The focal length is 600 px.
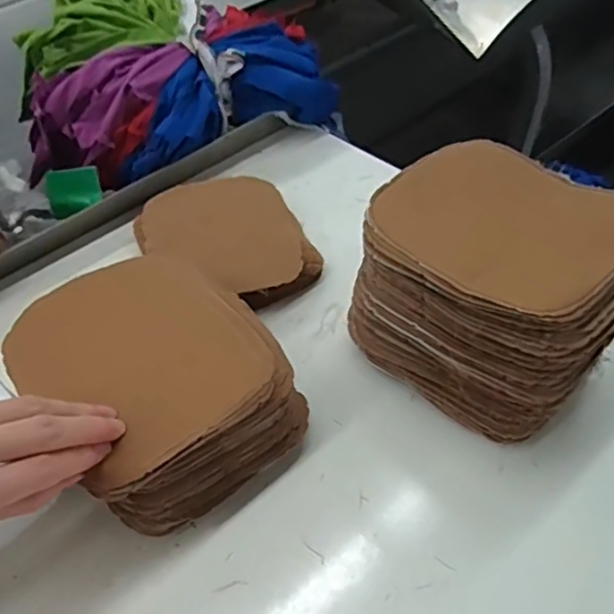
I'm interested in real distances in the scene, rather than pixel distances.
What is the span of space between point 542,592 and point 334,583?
11.1 cm

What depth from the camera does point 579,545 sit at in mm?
333

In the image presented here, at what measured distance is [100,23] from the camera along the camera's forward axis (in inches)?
22.60

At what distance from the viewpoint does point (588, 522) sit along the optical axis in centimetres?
34.3

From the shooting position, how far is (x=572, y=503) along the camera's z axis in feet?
1.147

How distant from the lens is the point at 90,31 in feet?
1.863

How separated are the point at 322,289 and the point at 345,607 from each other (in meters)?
0.254

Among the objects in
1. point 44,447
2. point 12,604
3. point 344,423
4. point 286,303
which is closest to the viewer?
point 44,447

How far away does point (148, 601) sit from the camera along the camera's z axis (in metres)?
0.315

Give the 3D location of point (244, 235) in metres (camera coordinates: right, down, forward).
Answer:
(-0.051, -0.056, 0.486)

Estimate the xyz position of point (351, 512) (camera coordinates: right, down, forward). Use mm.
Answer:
(27, 123, 351)

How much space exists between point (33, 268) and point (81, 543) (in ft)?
0.899

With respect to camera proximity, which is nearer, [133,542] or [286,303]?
[133,542]

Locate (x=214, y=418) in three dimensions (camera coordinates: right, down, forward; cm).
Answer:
(-5.0, 6.0, 31.4)

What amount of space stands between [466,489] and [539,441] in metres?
0.061

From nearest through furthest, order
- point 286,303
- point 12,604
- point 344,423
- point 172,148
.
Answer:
point 12,604
point 344,423
point 286,303
point 172,148

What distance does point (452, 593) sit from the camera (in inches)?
12.29

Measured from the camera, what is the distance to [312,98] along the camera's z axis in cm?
63.1

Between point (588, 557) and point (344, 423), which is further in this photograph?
point (344, 423)

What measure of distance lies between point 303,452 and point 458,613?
13.0 centimetres

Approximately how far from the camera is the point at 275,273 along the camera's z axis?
1.506 ft

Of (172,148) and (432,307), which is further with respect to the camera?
(172,148)

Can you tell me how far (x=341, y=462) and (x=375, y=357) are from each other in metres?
0.074
